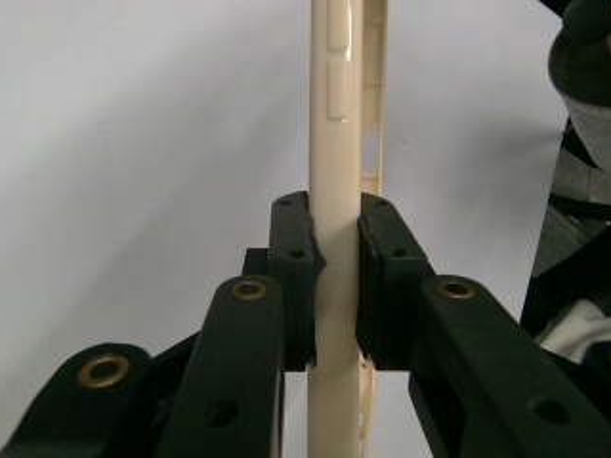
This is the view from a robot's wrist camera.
[request] The spot at pixel <501, 222> — depth in m? Round it.
[reply] 0.29 meters from the camera.
[request] how much further is the spot at pixel <149, 98> than the spot at pixel <323, 229> from the cam
I need it in m. Round it.
[reply] Roughly 0.14 meters.
[request] Is the spot at pixel <264, 128> farther from the camera than the spot at pixel <506, 220>, or is it the other way around?
[reply] I think the spot at pixel <506, 220>.
[request] How far does the camera sit from the spot at pixel <83, 123> in m? Round it.
[reply] I'd estimate 0.20 meters.
[request] What depth does the camera see the spot at pixel <201, 184> at in m? Round it.
[reply] I'd estimate 0.22 meters.
